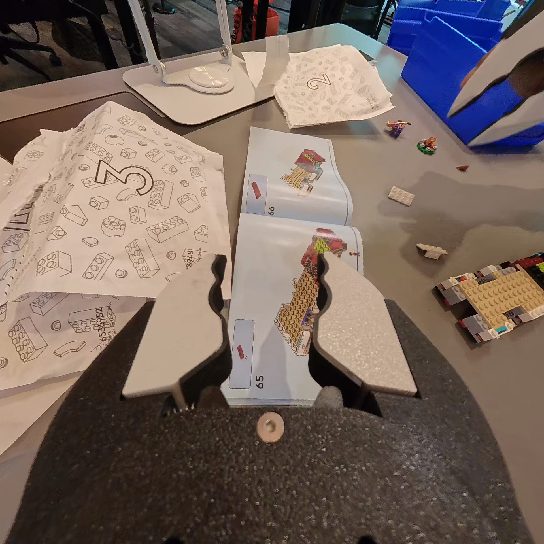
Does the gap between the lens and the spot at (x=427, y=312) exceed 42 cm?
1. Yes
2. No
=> 2.
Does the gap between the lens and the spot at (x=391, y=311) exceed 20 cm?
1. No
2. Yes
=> 1.
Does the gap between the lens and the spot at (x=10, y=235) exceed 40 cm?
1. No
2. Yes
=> 1.
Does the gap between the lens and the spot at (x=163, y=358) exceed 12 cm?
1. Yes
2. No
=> 2.
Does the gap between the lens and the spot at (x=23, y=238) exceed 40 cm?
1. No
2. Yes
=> 1.
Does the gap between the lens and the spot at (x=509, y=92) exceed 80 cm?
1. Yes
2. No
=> 2.
